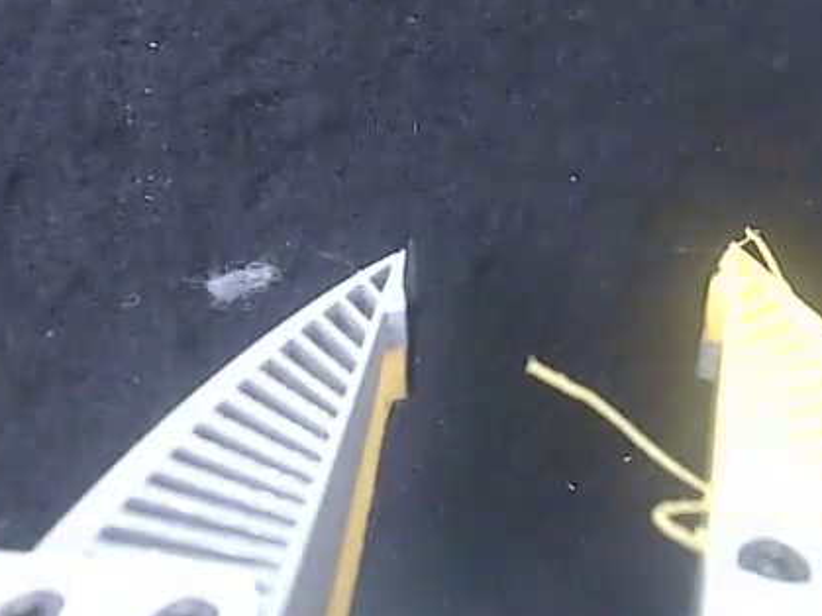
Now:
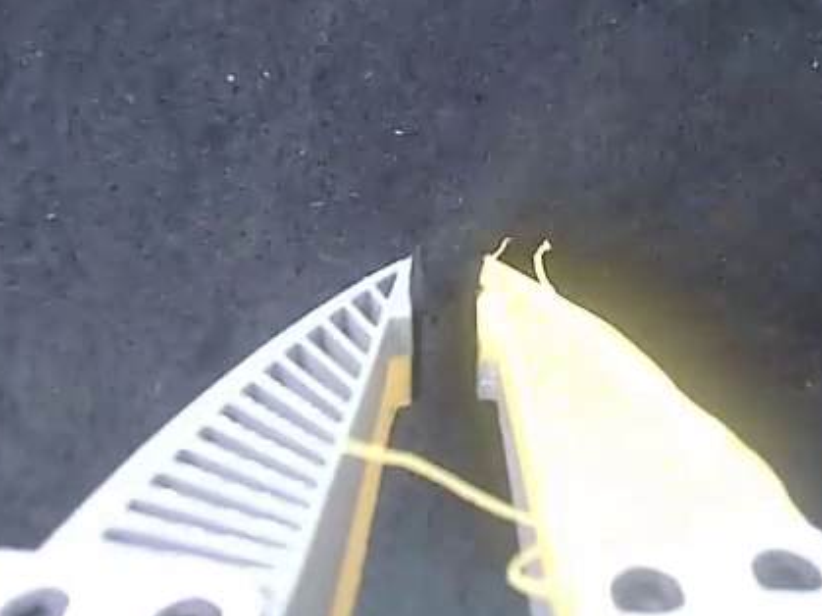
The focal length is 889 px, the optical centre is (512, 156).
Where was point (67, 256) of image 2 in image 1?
out of view
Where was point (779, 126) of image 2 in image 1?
hidden
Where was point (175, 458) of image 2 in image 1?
on the gripper
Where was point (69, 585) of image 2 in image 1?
on the gripper
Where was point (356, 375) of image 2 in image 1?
on the gripper
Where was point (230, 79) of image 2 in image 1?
out of view
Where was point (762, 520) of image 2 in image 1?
on the gripper
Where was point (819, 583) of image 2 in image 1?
on the gripper
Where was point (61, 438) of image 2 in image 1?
out of view
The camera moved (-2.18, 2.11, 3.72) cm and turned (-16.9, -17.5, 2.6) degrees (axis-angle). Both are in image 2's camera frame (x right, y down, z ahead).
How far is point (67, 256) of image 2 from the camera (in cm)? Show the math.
Same point in image 1: out of view, so can't triangulate
Depth ~ 13.9 cm
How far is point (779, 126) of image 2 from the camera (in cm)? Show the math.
Same point in image 1: hidden, so can't triangulate
Depth ~ 13.2 cm
